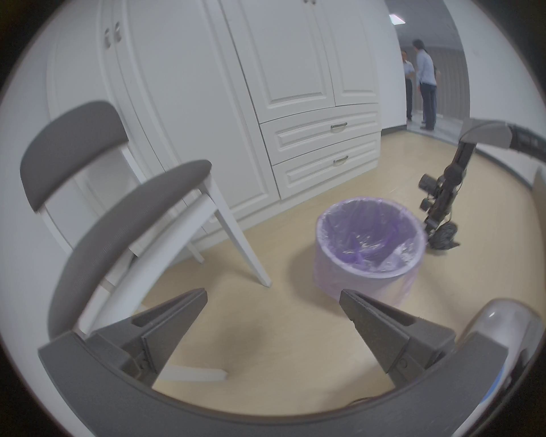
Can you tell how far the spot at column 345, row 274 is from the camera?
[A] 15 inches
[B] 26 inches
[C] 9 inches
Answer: C
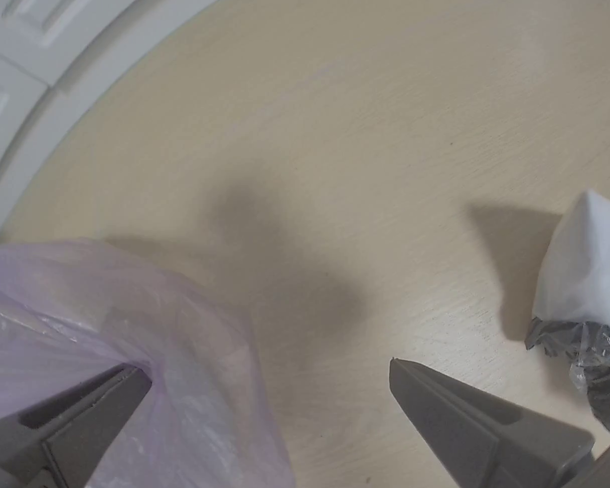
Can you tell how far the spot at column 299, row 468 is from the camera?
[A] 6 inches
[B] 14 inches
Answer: A
